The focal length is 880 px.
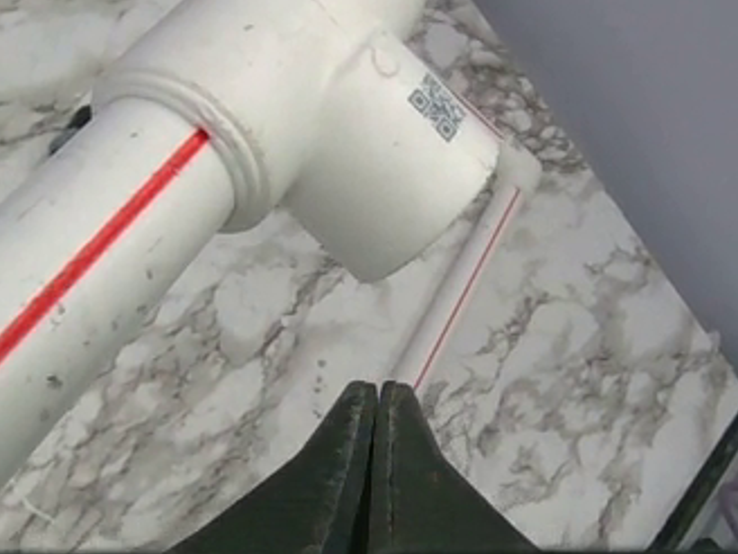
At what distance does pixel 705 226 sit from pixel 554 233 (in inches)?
6.72

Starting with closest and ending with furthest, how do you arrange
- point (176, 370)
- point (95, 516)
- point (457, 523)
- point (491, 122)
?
point (457, 523)
point (95, 516)
point (176, 370)
point (491, 122)

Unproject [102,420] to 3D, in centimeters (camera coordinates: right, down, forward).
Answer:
(-15.0, 8.1, 50.5)

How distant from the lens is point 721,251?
82.5cm

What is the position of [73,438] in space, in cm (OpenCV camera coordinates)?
(-16.2, 8.9, 49.3)

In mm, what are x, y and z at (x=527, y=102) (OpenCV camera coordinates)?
(147, -161, 812)

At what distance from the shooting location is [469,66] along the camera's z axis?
0.788 metres

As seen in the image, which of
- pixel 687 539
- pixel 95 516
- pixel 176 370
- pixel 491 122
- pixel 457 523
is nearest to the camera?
pixel 457 523

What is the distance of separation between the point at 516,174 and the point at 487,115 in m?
0.060

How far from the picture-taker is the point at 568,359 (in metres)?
0.712

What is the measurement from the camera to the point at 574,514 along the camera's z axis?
2.148 feet

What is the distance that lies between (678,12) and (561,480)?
1.348 ft

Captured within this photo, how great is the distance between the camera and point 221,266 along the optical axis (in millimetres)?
582

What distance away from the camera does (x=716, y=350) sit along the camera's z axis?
82.2cm

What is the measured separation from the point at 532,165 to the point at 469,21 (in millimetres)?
152

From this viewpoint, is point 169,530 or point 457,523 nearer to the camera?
point 457,523

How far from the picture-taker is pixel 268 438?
1.809ft

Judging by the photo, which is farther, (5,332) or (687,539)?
(687,539)

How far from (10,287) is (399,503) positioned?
0.168 feet

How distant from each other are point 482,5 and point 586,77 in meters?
0.127

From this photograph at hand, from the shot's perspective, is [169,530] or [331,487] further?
[169,530]

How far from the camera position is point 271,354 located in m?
0.575

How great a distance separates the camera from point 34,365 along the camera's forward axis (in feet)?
0.339
